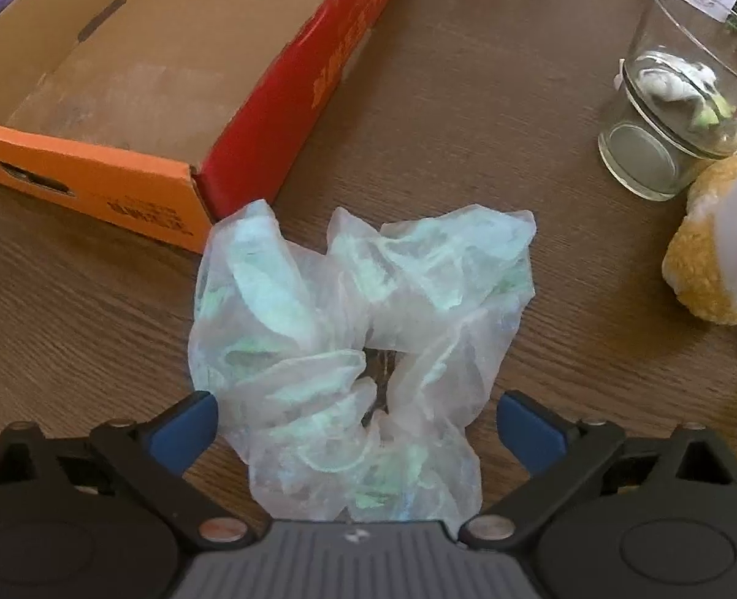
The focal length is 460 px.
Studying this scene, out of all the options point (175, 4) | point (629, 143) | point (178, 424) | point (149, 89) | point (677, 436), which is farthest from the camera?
point (175, 4)

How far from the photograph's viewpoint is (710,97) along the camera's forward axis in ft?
0.457

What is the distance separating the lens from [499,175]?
220mm

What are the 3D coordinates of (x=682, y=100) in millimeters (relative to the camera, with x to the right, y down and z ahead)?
(139, -86, 152)

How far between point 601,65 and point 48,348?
0.381 m

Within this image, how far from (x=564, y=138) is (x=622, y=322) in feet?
0.363

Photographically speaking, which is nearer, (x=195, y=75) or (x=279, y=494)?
(x=279, y=494)

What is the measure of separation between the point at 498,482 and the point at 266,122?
16.6cm

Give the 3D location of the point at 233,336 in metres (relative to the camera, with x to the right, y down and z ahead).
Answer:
(-0.041, 0.011, 0.134)

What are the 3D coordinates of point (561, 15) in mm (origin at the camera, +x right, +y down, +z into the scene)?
(155, -222, 288)

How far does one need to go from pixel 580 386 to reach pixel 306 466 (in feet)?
0.411

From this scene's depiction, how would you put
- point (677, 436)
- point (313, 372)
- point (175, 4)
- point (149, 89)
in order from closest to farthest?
point (677, 436)
point (313, 372)
point (149, 89)
point (175, 4)

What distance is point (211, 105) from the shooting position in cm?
22.9

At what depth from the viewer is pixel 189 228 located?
0.541ft

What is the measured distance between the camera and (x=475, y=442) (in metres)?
0.172

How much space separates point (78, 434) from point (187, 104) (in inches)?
7.25

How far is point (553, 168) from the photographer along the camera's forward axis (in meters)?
0.224

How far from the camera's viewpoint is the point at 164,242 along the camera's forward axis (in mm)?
199

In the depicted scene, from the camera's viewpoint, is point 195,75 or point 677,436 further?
point 195,75

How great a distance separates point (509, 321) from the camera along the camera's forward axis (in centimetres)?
14.6

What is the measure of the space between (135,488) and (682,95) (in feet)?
0.757

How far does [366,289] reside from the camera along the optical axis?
14.1 cm
